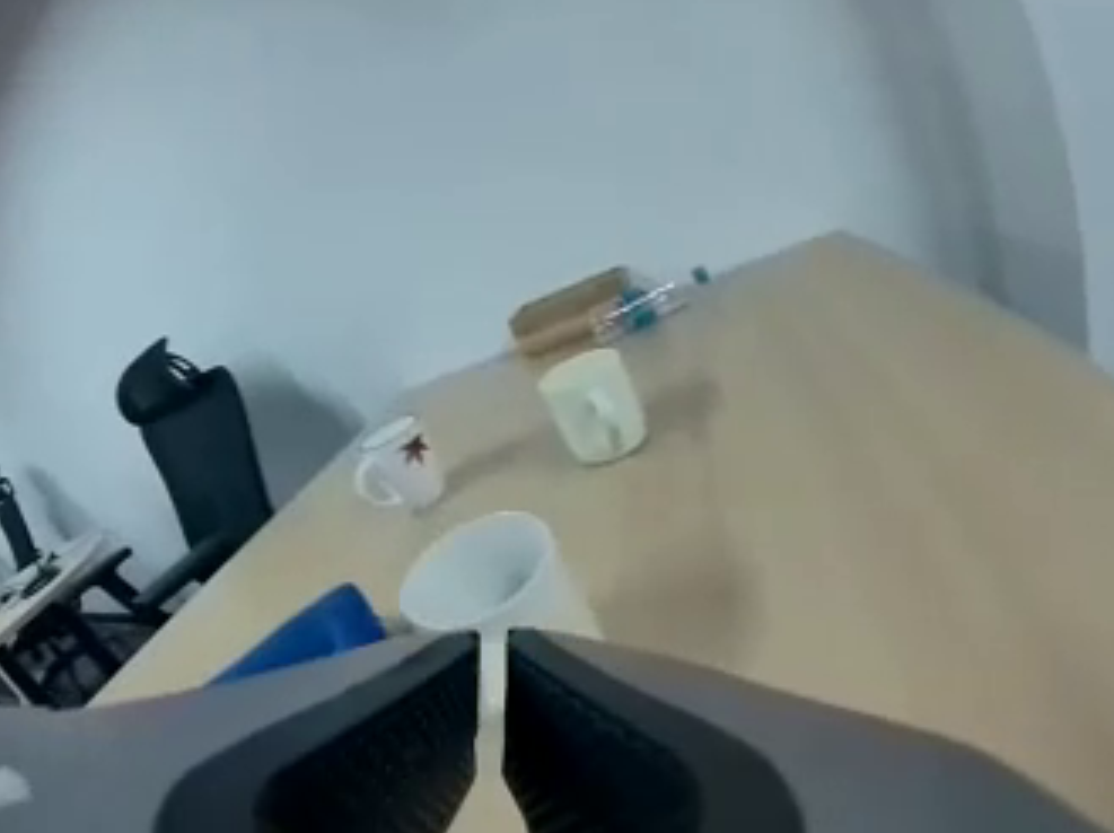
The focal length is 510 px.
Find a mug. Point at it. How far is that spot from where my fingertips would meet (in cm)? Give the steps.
Where the fingertips would meet: at (470, 623), depth ≈ 10.7 cm
Mug: at (397, 468), depth ≈ 55.5 cm
Ahead = object depth − fingertip depth = 55.5 − 10.7 = 44.8 cm
Right of the fingertips ≈ -10.9 cm
Down from the fingertips ≈ 4.1 cm
Distance = √(ahead² + right² + down²) = √(44.8² + (-10.9)² + 4.1²) = 46.3 cm
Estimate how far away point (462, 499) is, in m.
0.555
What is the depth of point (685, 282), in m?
0.930
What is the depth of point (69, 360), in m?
1.534
